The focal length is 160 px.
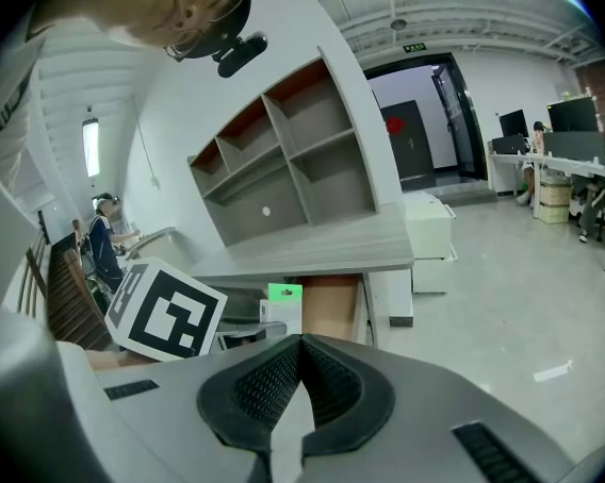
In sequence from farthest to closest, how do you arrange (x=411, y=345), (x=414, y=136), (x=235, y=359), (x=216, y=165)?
(x=414, y=136) > (x=216, y=165) > (x=411, y=345) > (x=235, y=359)

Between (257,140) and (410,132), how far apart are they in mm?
4776

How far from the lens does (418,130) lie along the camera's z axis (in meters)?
3.268

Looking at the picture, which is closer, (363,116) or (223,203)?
(363,116)

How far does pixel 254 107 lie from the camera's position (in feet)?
1.808

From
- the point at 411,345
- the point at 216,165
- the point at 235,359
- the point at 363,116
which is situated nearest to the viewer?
the point at 235,359

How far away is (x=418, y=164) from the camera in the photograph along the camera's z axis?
11.980 ft

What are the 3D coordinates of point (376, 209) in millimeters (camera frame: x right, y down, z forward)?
(244, -110, 502)

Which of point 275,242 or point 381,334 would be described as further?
point 275,242

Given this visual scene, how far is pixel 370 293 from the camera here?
0.311m

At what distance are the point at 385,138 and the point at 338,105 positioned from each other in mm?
211

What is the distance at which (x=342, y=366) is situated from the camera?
0.065 meters

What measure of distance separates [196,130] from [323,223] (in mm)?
1003

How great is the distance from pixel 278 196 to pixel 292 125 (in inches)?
13.07

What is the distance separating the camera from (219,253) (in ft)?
2.818

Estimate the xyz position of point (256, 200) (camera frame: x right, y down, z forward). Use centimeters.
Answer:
(-25.3, -22.6, 85.8)

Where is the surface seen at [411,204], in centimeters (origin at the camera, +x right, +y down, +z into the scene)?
(78.8, -27.8, 102.6)

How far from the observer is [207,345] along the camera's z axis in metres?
0.098

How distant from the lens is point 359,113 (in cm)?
48.9

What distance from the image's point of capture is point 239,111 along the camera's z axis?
543 mm

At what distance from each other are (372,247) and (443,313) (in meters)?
0.900

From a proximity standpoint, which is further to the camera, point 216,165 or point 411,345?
point 216,165

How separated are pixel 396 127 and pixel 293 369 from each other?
5.324m
